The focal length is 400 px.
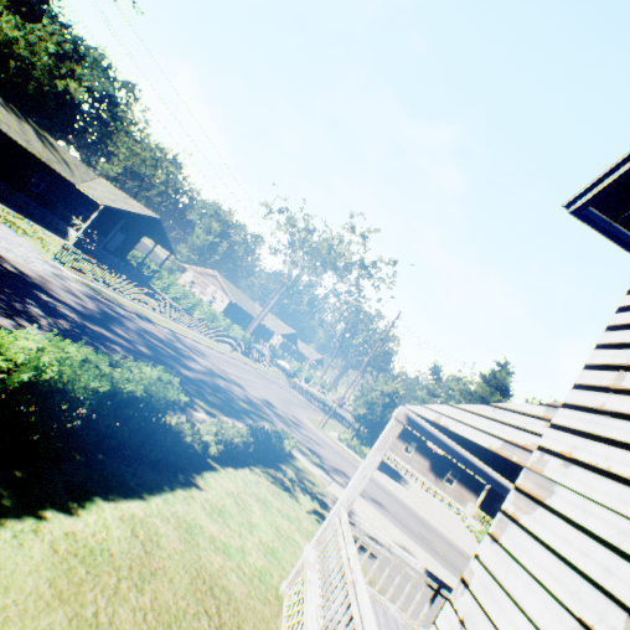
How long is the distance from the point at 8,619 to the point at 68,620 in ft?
2.19

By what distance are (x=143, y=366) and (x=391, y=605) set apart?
7.18m

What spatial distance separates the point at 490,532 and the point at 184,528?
6304 millimetres

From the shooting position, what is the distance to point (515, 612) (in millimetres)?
3049

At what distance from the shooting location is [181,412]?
1375 cm

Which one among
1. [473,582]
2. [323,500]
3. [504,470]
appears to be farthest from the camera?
[323,500]

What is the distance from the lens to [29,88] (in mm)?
55792

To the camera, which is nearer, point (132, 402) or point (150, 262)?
point (132, 402)

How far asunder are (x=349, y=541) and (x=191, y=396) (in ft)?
35.9

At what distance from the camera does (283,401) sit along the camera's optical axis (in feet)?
110

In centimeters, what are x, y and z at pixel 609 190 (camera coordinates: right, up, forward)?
(371, 158, 489)

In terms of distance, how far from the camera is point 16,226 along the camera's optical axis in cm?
2493

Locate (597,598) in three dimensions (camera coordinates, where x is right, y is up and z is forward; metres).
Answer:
(1.75, -1.75, 2.57)

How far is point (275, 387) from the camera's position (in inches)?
1535

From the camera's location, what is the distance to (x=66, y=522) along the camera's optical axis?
6.14m

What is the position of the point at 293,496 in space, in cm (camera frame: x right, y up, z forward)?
(-75, -615, 1393)

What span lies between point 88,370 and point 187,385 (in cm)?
1105

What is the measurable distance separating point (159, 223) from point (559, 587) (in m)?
42.8

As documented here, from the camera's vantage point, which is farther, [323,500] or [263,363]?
[263,363]

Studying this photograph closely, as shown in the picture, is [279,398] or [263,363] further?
[263,363]

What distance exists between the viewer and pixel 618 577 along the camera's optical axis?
252 cm

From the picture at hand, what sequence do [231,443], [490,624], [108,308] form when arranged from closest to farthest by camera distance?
[490,624], [231,443], [108,308]

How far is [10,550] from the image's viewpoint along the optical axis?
5.15m
